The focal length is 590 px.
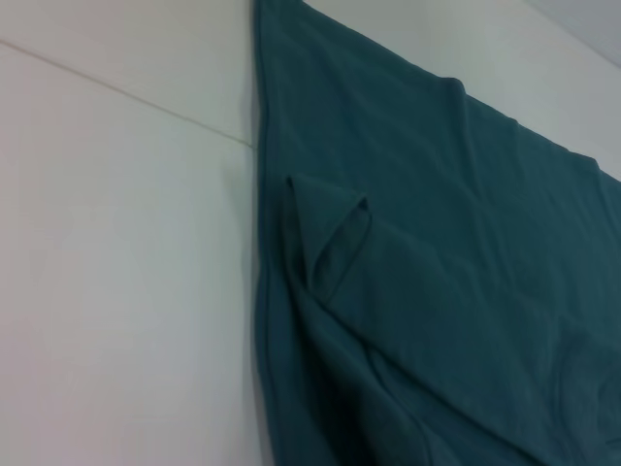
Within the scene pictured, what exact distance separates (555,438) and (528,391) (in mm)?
25

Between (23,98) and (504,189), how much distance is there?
32.5 centimetres

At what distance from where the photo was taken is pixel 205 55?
1.082 feet

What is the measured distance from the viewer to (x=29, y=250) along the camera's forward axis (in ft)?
0.661

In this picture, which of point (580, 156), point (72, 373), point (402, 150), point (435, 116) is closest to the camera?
point (72, 373)

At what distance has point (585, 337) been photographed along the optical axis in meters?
0.369

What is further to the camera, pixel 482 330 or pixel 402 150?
pixel 402 150

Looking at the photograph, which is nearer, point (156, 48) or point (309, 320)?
point (309, 320)

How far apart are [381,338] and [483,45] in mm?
458

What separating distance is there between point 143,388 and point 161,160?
108 mm

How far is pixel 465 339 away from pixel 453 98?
251mm

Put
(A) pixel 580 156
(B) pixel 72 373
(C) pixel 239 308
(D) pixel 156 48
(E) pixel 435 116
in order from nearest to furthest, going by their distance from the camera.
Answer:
(B) pixel 72 373, (C) pixel 239 308, (D) pixel 156 48, (E) pixel 435 116, (A) pixel 580 156

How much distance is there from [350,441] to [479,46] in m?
0.504

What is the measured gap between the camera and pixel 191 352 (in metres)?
0.211

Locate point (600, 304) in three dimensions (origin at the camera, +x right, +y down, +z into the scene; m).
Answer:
(0.202, 0.046, 0.407)

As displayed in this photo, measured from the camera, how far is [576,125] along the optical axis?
63.5cm

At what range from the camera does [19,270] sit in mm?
195

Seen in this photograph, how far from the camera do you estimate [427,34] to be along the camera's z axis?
54.9cm

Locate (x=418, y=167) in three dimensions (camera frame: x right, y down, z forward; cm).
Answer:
(7.4, -4.5, 38.5)

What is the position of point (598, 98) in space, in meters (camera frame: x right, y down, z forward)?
(0.372, -0.175, 0.757)

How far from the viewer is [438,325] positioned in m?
0.296

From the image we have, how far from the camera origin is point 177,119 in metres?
0.284

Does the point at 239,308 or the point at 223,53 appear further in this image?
the point at 223,53
